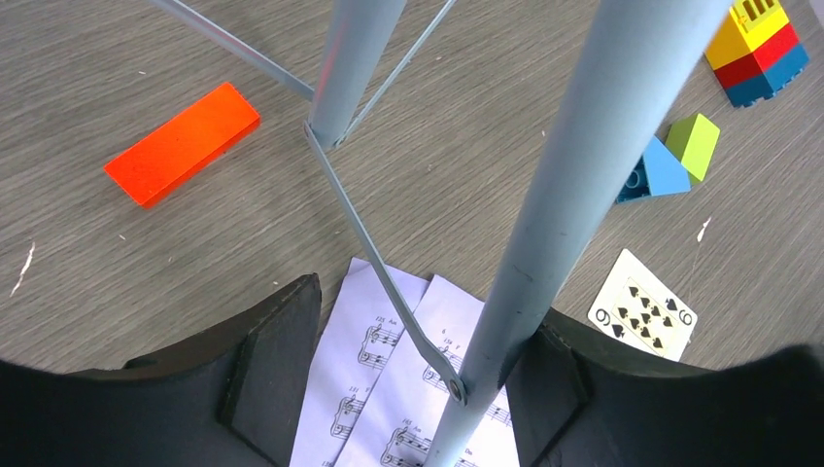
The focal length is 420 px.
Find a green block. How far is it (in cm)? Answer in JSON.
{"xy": [694, 131], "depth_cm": 31.7}
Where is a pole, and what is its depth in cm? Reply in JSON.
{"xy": [361, 29], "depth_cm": 14.1}
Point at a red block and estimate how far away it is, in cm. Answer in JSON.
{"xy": [753, 63], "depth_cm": 34.2}
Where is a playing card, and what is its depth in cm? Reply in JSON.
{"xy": [639, 313], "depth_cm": 30.9}
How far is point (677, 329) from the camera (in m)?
0.319
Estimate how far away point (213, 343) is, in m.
0.087
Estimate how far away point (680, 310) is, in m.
0.323
